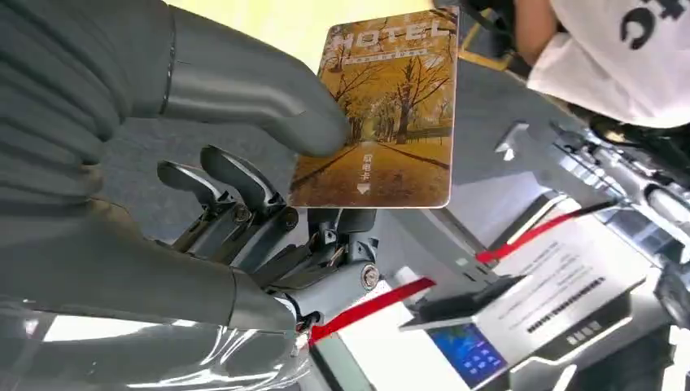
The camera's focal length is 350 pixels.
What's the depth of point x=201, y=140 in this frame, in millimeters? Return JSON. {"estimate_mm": 1307}
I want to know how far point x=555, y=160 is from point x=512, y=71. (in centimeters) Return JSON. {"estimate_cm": 120.1}
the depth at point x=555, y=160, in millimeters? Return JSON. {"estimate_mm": 3166}
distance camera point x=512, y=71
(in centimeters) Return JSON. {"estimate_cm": 239.5}
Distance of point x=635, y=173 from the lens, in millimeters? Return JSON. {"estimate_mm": 1517}
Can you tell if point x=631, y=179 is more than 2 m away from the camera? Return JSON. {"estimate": false}
